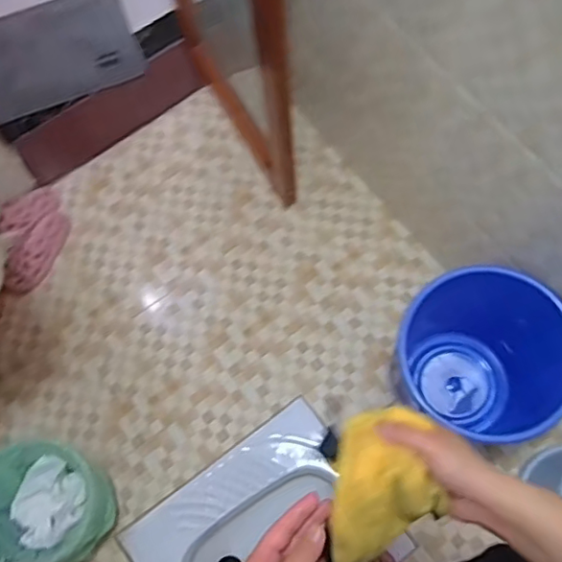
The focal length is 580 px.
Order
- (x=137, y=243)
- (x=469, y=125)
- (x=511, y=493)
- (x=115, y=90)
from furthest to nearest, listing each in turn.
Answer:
(x=115, y=90) → (x=137, y=243) → (x=469, y=125) → (x=511, y=493)

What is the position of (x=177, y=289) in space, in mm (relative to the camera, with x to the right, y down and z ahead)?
(-275, 24, 1568)

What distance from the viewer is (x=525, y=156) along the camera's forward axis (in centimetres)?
101.8

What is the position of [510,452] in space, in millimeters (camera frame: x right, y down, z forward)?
(525, 391, 1289)

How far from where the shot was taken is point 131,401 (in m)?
1.444

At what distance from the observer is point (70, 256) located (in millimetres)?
1608

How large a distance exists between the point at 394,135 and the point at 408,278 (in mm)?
364

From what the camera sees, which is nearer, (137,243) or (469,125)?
(469,125)

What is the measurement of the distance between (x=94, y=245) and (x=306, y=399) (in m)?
0.716

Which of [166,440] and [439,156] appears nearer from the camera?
[439,156]

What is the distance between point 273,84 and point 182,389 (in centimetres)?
75.4

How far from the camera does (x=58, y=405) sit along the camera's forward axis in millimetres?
1437

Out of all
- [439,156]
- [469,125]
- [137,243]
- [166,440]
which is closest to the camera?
[469,125]

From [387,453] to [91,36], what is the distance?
1772mm

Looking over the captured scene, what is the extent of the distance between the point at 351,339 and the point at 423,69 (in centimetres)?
65.6

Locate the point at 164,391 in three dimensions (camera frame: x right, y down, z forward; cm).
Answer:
(-29.4, 28.1, 146.2)

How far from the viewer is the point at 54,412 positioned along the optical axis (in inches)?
56.04

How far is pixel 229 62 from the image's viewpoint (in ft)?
5.284

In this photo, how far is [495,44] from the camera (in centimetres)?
92.7

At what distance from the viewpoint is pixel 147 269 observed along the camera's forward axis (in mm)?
1598

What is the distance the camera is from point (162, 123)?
1.759 metres

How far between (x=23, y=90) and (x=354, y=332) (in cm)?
129.5

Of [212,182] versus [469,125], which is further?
[212,182]
